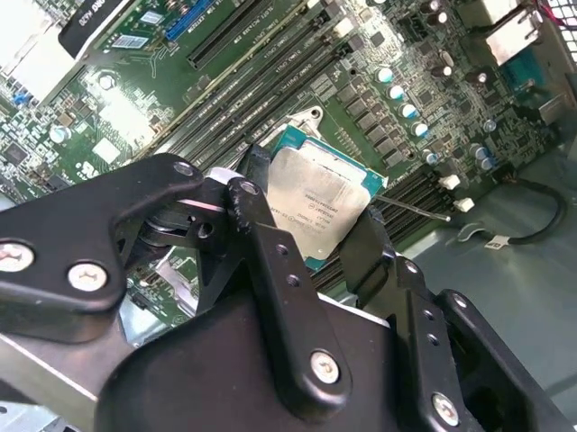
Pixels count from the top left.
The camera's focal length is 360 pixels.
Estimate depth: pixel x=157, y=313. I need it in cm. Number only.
27.8
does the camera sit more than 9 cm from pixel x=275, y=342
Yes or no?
No
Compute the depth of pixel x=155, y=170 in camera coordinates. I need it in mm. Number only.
99
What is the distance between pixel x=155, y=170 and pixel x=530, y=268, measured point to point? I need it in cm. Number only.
19.4
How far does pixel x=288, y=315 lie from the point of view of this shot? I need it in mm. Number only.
70
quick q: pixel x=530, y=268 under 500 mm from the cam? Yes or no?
Yes
